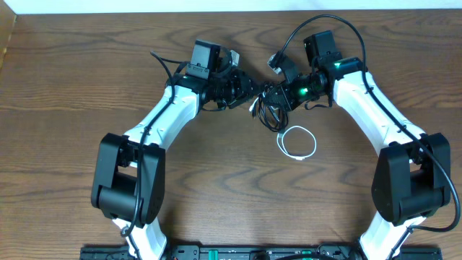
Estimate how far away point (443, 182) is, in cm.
46.7
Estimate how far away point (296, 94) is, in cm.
73.9
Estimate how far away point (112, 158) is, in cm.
47.1
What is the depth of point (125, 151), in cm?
49.9
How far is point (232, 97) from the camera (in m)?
0.769
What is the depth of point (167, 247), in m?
0.718
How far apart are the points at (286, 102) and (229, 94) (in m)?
0.131
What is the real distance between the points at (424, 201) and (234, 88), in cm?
44.3
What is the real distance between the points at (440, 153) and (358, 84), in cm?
17.6
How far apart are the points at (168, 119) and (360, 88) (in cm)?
32.8
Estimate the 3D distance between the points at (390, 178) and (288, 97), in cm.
32.8
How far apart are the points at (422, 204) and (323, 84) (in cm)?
26.4
